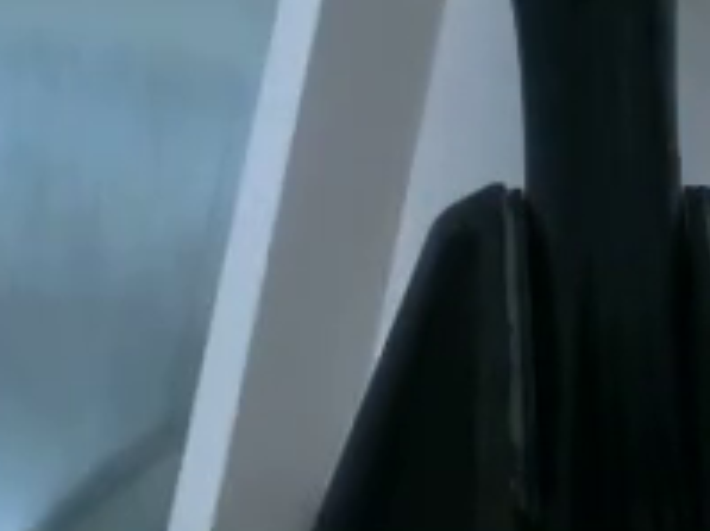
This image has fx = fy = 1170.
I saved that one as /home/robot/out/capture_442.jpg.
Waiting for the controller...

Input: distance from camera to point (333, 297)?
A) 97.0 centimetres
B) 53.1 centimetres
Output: B
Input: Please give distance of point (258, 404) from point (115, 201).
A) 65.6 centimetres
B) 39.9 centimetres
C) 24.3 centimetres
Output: A
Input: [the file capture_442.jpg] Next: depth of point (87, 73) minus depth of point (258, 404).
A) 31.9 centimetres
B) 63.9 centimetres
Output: B
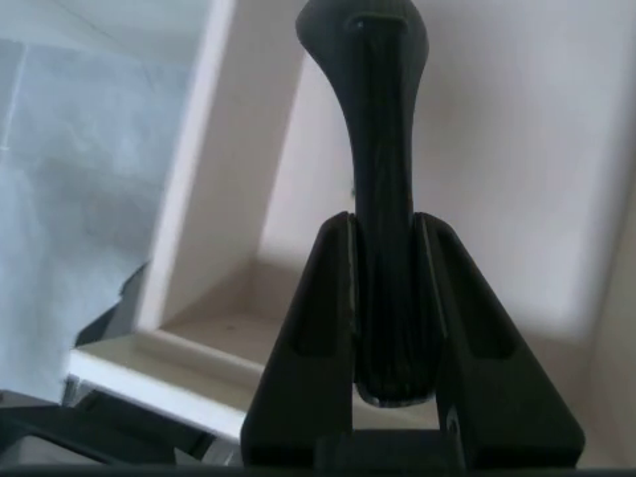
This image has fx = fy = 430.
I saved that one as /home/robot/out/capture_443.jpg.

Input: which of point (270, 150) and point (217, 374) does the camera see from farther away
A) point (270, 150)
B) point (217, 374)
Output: A
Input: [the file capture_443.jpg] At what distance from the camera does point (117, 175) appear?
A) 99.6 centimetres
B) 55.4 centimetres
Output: A
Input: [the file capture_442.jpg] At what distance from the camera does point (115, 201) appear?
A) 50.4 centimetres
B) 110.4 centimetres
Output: B
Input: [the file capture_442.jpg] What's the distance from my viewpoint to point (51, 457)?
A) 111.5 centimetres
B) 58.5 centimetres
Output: A
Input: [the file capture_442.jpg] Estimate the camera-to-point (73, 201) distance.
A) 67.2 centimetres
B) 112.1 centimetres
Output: B
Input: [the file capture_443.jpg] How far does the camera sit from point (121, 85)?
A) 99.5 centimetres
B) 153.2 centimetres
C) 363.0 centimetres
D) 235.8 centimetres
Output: A
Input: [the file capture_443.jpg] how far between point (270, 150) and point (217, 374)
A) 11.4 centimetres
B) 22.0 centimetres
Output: B
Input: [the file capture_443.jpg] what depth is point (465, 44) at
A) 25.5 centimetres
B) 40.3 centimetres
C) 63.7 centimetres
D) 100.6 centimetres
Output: B
